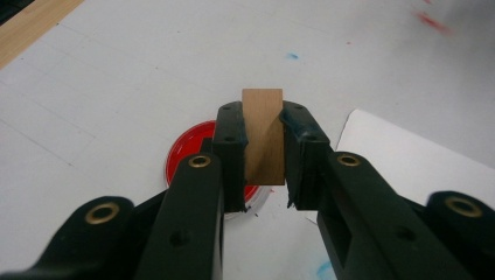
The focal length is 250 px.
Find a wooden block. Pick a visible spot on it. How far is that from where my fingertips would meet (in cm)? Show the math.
Where the fingertips would meet: pixel (258, 129), depth: about 10.8 cm
Wooden block: pixel (262, 100), depth: about 10.1 cm
Ahead = object depth - fingertip depth = 10.1 - 10.8 = -0.7 cm
Right of the fingertips: about 0.1 cm
Down from the fingertips: about -1.1 cm
Total distance = sqrt(ahead^2 + right^2 + down^2) = sqrt((-0.7)^2 + 0.1^2 + (-1.1)^2) = 1.3 cm
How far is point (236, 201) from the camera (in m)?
0.086
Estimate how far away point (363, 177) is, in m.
0.070
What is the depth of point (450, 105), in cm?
21.9
